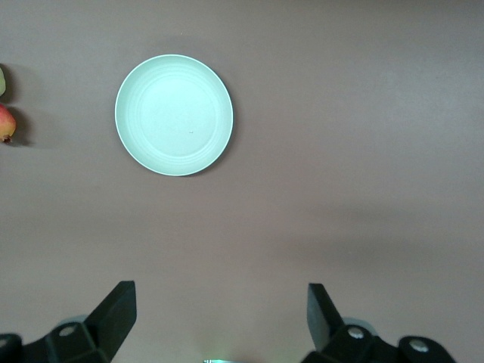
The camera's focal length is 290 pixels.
### Which image direction, left or right, takes a centred tool away from the red fruit located at x=7, y=121?
right

### If the photo were rotated a quarter turn clockwise, would the red fruit located at x=7, y=121 end up nearer the bottom or top?
top

